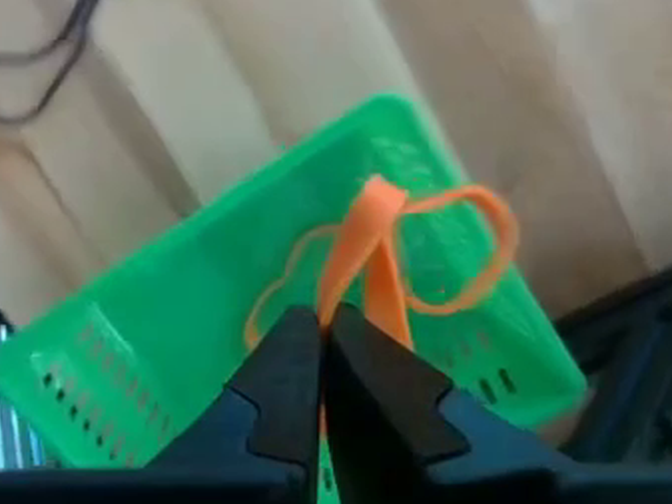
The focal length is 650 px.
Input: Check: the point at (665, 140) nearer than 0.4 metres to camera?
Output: Yes.
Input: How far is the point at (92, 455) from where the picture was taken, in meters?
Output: 0.212
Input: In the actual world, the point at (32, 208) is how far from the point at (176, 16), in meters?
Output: 0.090
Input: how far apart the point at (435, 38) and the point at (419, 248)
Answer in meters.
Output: 0.073
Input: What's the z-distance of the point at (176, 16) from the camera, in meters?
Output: 0.211
